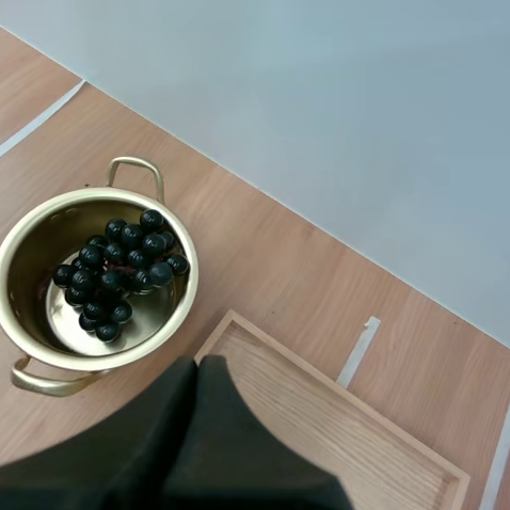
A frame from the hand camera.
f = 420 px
Give your best guess for how wide the pot is.
A: 14.0 inches
B: 6.5 inches
C: 3.0 inches
Answer: B: 6.5 inches
How much distance separates the camera from the wooden tray?
A: 25.5 inches
B: 14.5 inches
Answer: B: 14.5 inches
What depth would a depth sensor at the camera report for the pot?
A: 31.6 inches
B: 68.9 inches
C: 14.5 inches
D: 150.2 inches
Answer: C: 14.5 inches
